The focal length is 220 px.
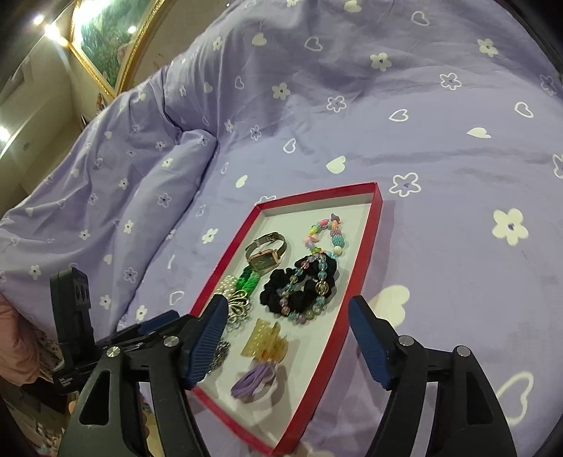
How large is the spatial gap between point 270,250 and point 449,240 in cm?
20.3

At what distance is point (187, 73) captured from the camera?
1.622 feet

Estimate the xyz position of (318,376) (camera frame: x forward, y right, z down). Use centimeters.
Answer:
(13.3, 2.3, 9.7)

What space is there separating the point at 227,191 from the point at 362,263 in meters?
0.417

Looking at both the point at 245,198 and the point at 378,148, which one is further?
the point at 245,198

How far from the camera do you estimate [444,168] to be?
0.200 m

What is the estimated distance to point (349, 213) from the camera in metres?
0.263

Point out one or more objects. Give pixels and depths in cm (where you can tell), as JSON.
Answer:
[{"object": "black scrunchie", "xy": [281, 285], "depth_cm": 22.8}, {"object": "coloured bead bracelet", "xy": [325, 233]}, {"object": "glass-bead bracelet", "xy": [310, 285]}, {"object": "rose-gold watch", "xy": [266, 254], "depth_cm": 26.8}, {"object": "red-rimmed tray", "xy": [363, 265], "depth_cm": 18.8}, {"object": "yellow hair clip", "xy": [264, 339], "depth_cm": 17.5}]

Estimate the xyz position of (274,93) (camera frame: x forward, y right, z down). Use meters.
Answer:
(0.426, -0.027, -0.350)

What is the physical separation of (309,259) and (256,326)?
0.277ft

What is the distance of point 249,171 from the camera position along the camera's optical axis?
0.499 metres

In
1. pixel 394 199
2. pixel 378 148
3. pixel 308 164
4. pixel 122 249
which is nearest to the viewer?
pixel 394 199

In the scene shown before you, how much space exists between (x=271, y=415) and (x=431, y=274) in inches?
7.24

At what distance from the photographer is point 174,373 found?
0.057 meters

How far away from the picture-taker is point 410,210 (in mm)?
209

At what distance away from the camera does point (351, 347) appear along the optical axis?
155mm

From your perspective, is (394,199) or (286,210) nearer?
(394,199)

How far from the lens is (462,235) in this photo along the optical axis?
5.97 inches
